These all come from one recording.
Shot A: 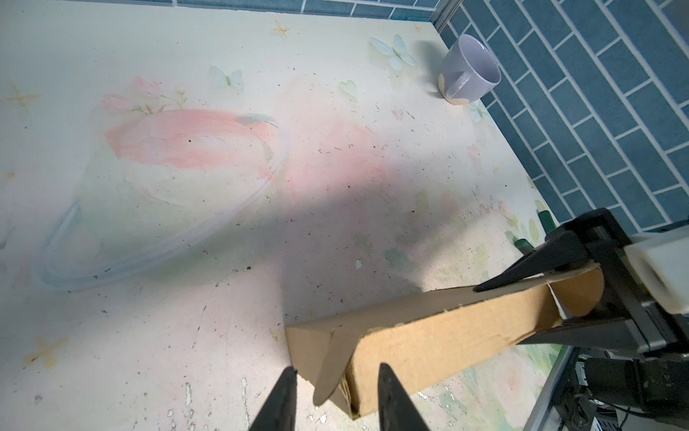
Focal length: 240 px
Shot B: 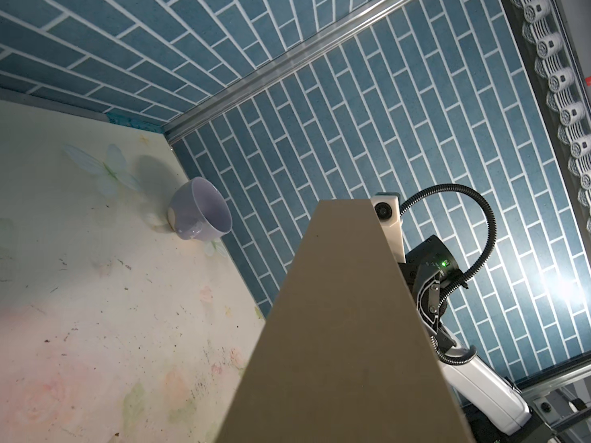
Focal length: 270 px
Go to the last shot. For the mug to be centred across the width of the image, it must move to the right.
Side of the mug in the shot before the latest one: right.
